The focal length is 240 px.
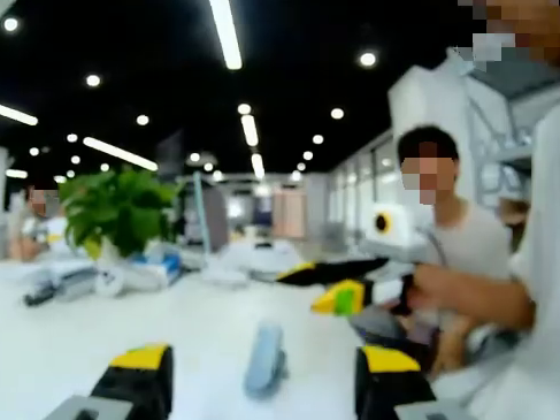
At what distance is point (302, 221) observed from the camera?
6.40 m

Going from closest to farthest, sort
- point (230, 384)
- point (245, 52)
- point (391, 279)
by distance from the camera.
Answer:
point (230, 384), point (391, 279), point (245, 52)

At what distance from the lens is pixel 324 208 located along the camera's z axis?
641.6cm

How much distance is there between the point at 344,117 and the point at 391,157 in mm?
1103

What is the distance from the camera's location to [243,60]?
2636mm

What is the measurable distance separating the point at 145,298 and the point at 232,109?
401.4 cm

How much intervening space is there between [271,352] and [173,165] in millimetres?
1902

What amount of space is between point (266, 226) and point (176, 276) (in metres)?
6.00

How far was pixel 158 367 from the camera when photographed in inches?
2.93

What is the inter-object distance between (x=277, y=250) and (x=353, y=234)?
4548mm

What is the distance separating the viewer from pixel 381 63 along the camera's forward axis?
2484 mm

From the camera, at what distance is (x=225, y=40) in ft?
6.51

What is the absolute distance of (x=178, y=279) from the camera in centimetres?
54.4

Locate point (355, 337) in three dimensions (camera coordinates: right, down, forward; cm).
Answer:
(9.8, 15.8, 26.9)

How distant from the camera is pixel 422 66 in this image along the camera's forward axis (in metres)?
2.01

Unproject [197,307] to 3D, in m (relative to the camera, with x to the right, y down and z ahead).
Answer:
(-0.137, 0.159, 0.365)

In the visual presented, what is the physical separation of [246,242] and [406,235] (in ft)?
3.32

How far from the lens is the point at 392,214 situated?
0.882 feet

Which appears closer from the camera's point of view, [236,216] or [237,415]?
[237,415]

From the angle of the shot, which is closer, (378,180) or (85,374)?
(85,374)

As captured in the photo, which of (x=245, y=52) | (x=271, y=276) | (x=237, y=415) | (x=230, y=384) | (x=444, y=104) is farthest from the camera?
(x=245, y=52)

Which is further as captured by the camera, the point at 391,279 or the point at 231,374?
the point at 391,279

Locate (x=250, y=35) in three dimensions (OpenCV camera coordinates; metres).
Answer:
(-0.300, -1.925, 2.170)
